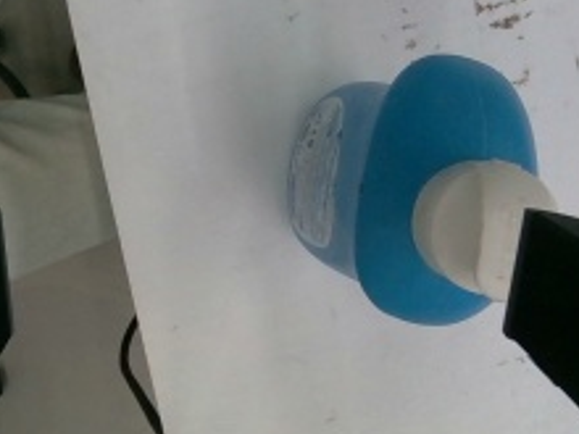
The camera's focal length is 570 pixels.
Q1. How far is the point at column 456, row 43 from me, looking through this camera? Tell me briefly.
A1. 0.337 m.

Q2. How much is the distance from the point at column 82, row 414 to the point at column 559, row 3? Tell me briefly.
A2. I'd say 0.967 m.

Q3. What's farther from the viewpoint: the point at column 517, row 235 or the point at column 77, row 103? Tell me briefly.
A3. The point at column 77, row 103.

